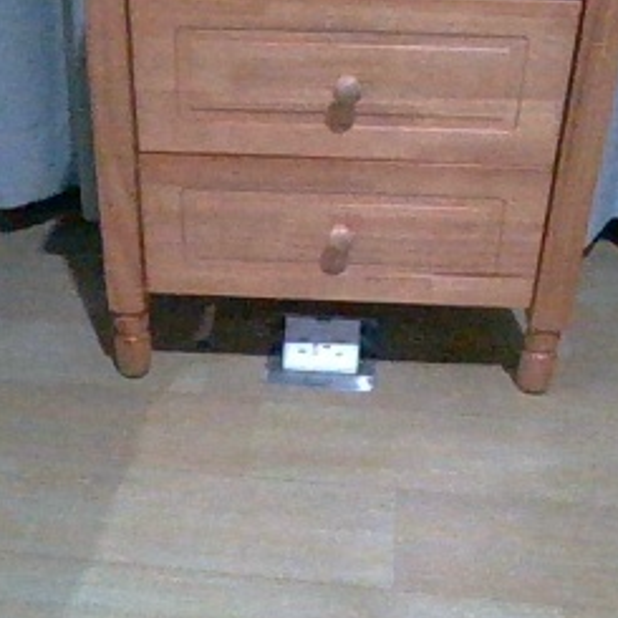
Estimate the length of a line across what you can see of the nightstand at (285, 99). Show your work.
Actual span ≈ 44.2 cm
Opposite edges: (92, 91), (609, 113)
Span in pixels = √((609 − 92)² + (113 − 91)²) = 517 px
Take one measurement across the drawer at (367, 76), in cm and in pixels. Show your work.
Actual span ≈ 36.6 cm
Opposite edges: (134, 68), (565, 83)
Span in pixels = √((565 − 134)² + (83 − 68)²) = 431 px
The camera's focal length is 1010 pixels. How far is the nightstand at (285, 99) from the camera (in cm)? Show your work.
Depth = focal length × actual span ÷ span in pixels = 1010 × 44.2 ÷ 517 = 86.3 cm
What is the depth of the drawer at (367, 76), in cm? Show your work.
Depth = focal length × actual span ÷ span in pixels = 1010 × 36.6 ÷ 431 = 85.8 cm
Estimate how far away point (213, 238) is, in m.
0.94
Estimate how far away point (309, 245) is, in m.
0.94
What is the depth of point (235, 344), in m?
1.12
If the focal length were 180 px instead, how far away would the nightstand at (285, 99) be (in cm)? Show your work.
Depth = focal length × actual span ÷ span in pixels = 180 × 44.2 ÷ 517 = 15.4 cm
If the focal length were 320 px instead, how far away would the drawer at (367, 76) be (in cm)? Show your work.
Depth = focal length × actual span ÷ span in pixels = 320 × 36.6 ÷ 431 = 27.2 cm
